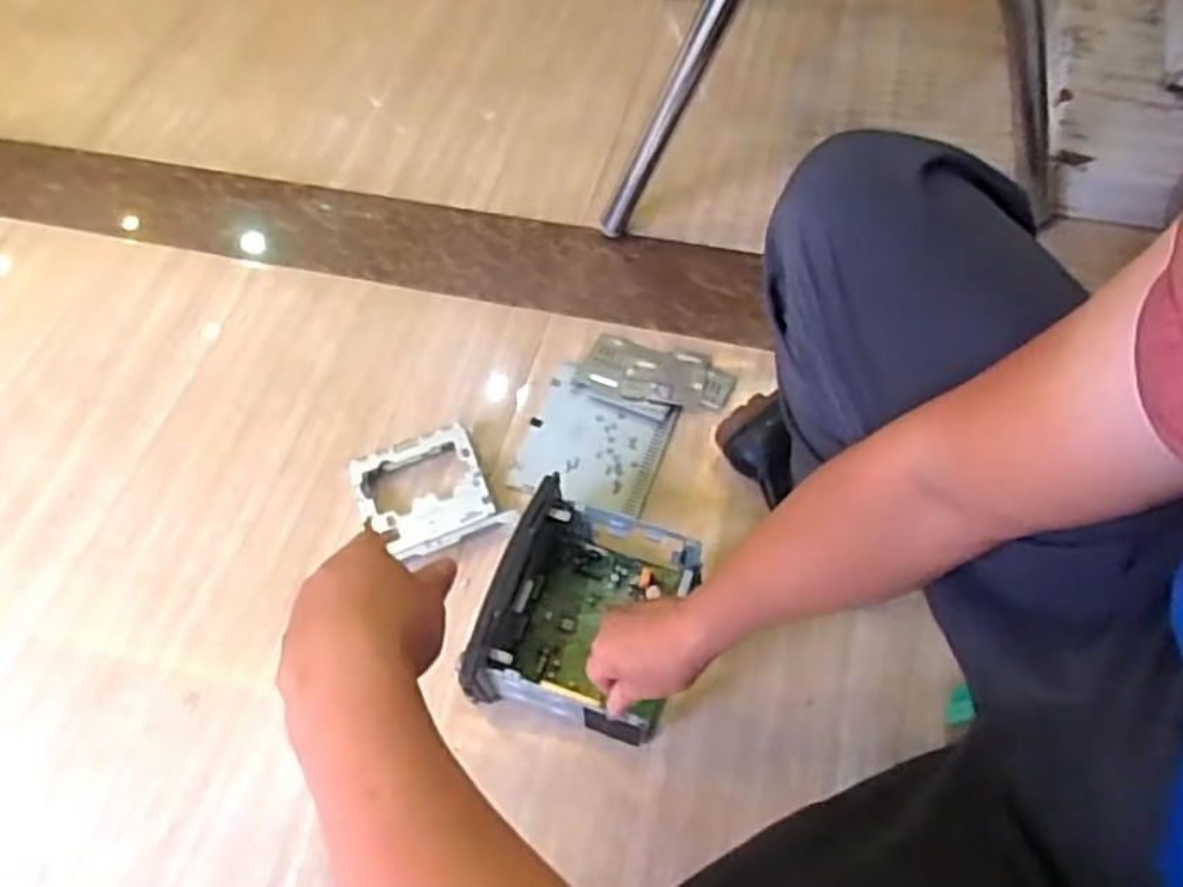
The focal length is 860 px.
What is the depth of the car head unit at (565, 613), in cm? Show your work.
Edges: (557, 473), (480, 702)
True span ≈ 23.2 cm
Span in pixels = √((557 - 480)² + (702 - 473)²) = 242 px
Depth = focal length · true span / span in pixels = 860 · 23.2 / 242 = 82.4 cm
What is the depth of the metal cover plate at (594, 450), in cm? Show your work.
Edges: (529, 419), (658, 470)
True span ≈ 16.0 cm
Span in pixels = √((658 - 529)² + (470 - 419)²) = 139 px
Depth = focal length · true span / span in pixels = 860 · 16.0 / 139 = 99.0 cm
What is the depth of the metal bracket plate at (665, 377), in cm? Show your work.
Edges: (581, 360), (733, 391)
True span ≈ 18.5 cm
Span in pixels = √((733 - 581)² + (391 - 360)²) = 155 px
Depth = focal length · true span / span in pixels = 860 · 18.5 / 155 = 102.6 cm
